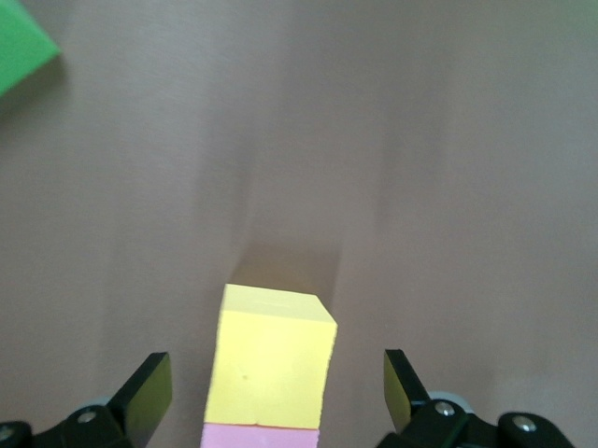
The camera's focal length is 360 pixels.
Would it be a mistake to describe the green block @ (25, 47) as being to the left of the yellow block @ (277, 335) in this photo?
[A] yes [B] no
[B] no
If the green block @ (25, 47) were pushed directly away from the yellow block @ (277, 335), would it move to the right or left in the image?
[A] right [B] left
[B] left
